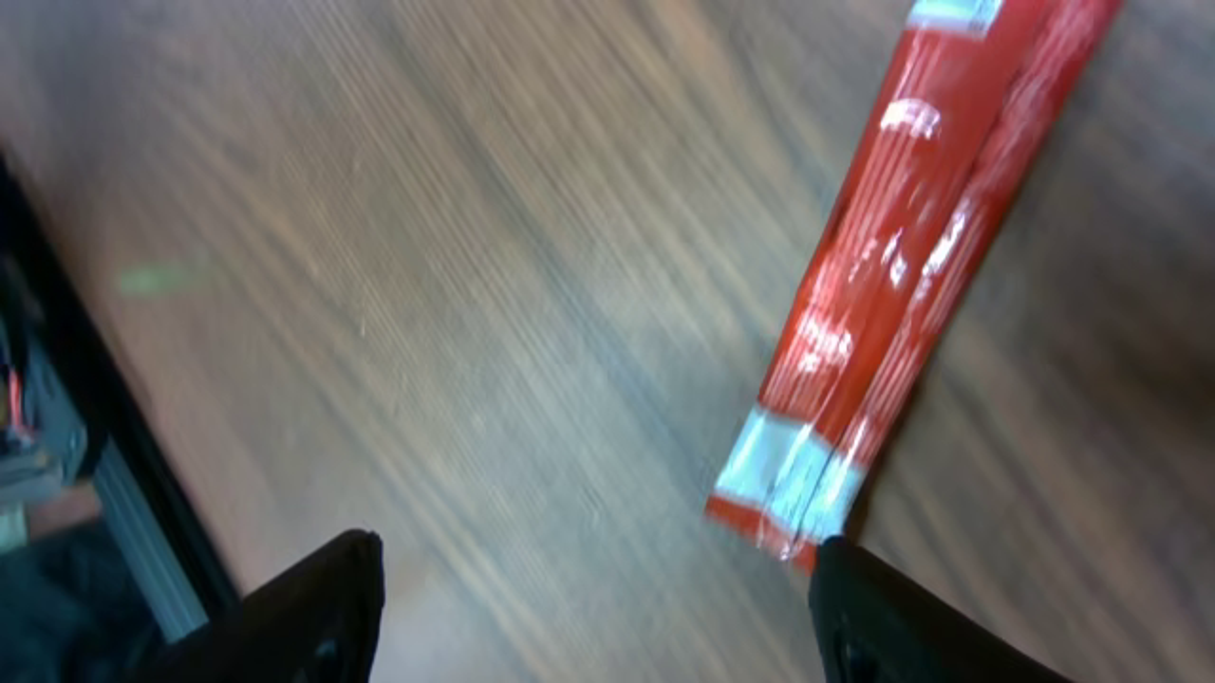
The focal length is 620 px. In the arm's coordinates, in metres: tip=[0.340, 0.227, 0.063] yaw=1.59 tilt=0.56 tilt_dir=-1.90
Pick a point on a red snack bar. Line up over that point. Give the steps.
Red snack bar: pixel (993, 55)
Where the gripper would land: (734, 431)
Offset right in the image: about 0.043 m
Offset up in the image: about 0.079 m
Image right, in the arm's axes = (cos(yaw), sin(yaw)) = (cos(1.59), sin(1.59)) = (-0.019, 1.000)
Image up, in the arm's axes = (-sin(yaw), cos(yaw)) = (-1.000, -0.019)
Move = offset right * image right + offset up * image up = 0.043 * (-0.019, 1.000) + 0.079 * (-1.000, -0.019) = (-0.080, 0.041) m
Goal = tip + move = (0.340, 0.227) + (-0.080, 0.041) = (0.260, 0.268) m
Length of the move = sqrt((-0.080)^2 + 0.041^2) = 0.090 m
Lined up before the move (within 0.02 m)? 0.090 >= 0.02, so no
